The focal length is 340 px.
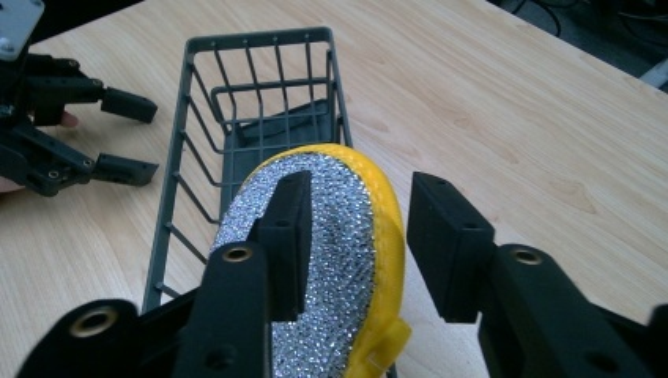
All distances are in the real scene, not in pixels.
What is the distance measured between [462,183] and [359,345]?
0.671 ft

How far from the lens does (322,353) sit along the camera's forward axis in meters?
0.106

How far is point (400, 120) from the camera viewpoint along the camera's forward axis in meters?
0.311

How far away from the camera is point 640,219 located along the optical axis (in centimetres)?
25.7

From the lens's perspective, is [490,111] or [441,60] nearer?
[490,111]

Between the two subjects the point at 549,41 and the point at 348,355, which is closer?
the point at 348,355

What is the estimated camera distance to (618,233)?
251 millimetres

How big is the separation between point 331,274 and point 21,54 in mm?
249

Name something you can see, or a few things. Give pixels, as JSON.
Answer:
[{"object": "round sponge", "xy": [339, 237]}]

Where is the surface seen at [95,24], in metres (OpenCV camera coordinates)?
(-0.275, -0.190, 0.392)

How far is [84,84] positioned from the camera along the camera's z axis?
26.8 cm

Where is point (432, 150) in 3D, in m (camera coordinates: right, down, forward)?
(0.085, -0.033, 0.293)

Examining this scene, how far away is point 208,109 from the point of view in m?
0.323

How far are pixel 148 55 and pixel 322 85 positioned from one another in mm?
192

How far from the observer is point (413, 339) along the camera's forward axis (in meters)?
0.215

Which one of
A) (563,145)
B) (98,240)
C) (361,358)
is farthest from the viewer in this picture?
(563,145)

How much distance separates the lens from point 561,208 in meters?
0.263

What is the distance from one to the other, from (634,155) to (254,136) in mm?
321
